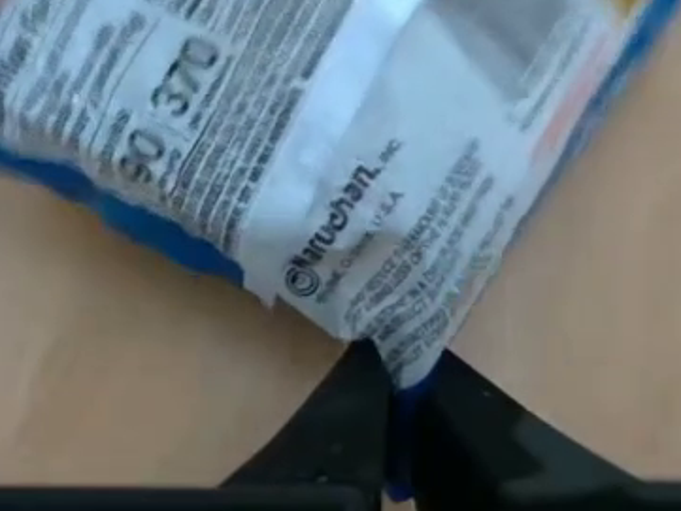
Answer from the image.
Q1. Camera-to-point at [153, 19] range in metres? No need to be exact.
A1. 0.10

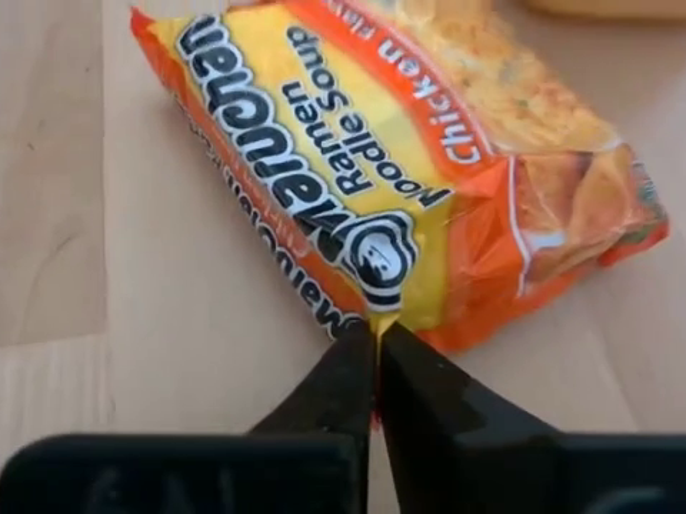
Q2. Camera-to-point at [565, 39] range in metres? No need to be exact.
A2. 0.20

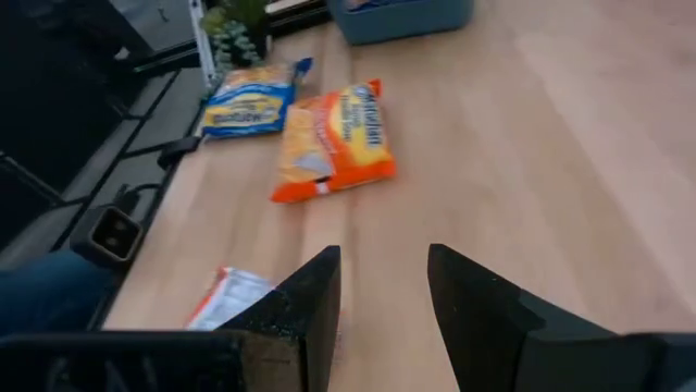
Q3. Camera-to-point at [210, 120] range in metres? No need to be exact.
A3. 0.44

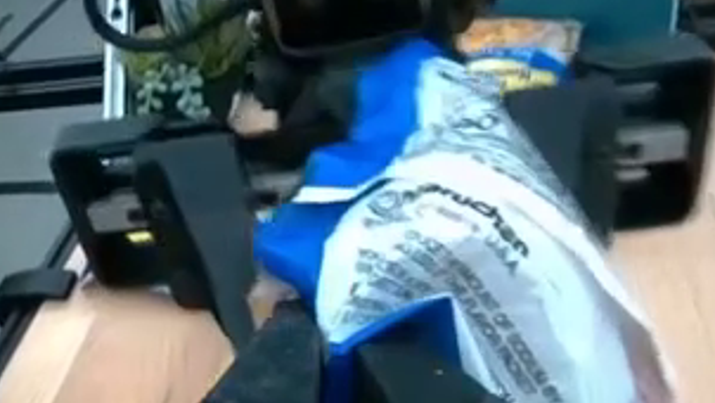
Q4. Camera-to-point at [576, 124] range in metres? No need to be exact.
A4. 0.20

